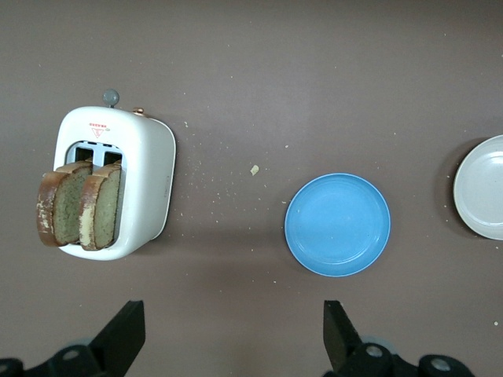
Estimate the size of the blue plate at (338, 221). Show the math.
Real size ≈ 19.7 cm
Edge pixels: (285, 225), (390, 225)
Apparent size = 390 - 285 = 105 px
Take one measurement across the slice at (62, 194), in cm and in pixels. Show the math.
Real size ≈ 10.5 cm
Edge pixels: (52, 246), (68, 164)
Apparent size = √((68 - 52)² + (246 - 164)²) = 84 px
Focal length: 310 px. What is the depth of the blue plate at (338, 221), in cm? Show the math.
Depth = focal length × real size / apparent size = 310 × 19.7 / 105 = 58.2 cm
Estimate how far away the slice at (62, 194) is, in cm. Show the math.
Depth = focal length × real size / apparent size = 310 × 10.5 / 84 = 38.8 cm
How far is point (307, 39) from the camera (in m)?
0.556
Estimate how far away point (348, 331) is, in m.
0.117
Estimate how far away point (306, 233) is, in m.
0.588
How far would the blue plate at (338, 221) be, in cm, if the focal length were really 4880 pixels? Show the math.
Depth = focal length × real size / apparent size = 4880 × 19.7 / 105 = 915.6 cm
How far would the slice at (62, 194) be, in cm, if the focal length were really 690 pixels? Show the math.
Depth = focal length × real size / apparent size = 690 × 10.5 / 84 = 86.2 cm
